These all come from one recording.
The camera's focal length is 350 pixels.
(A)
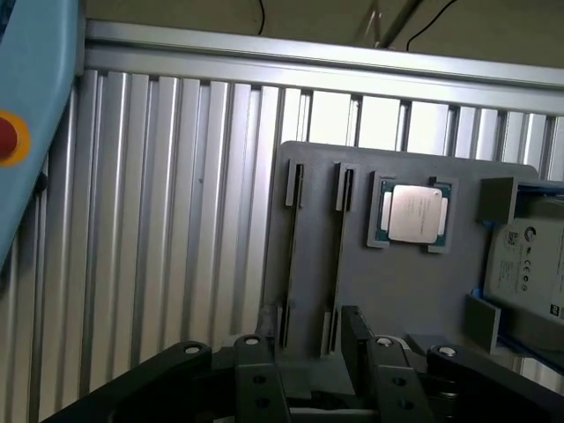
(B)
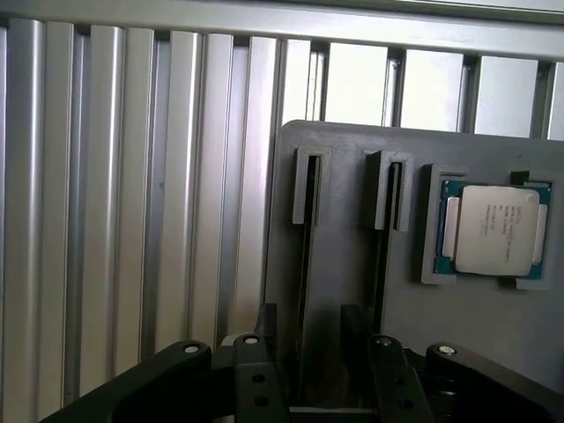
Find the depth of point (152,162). The camera is 7.2 inches from point (152,162).
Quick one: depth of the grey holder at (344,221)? That's 6.9 inches.
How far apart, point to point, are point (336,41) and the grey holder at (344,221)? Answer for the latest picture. About 3.7 inches apart.
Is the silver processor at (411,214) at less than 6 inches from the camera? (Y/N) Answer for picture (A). N
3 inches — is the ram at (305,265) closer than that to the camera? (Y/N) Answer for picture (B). N
